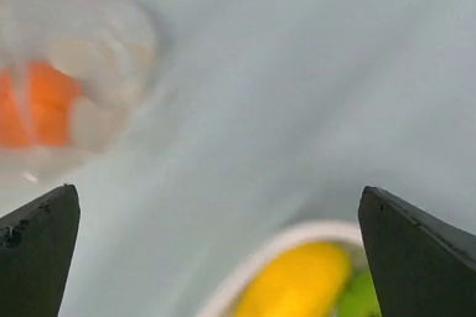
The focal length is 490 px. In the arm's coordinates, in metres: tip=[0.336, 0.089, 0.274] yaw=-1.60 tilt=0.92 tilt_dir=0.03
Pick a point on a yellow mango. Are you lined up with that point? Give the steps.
Yellow mango: at (282, 316)
Spot straight below the gripper: (249, 168)
Offset right in the picture ≈ 0.024 m
Offset up in the picture ≈ -0.105 m
Picture right, in the arm's axes = (cos(yaw), sin(yaw)) = (cos(-1.60), sin(-1.60)) = (-0.029, -1.000)
Picture up, in the arm's axes = (-sin(yaw), cos(yaw)) = (1.000, -0.029)
Move = offset right × picture right + offset up × picture up = 0.024 × (-0.029, -1.000) + (-0.105) × (1.000, -0.029) = (-0.106, -0.021) m
Target = tip + move = (0.336, 0.089) + (-0.106, -0.021) = (0.230, 0.068) m
Length of the move = √((-0.106)² + (-0.021)²) = 0.108 m
Lined up (within 0.02 m)? 0.108 ≥ 0.02, so no
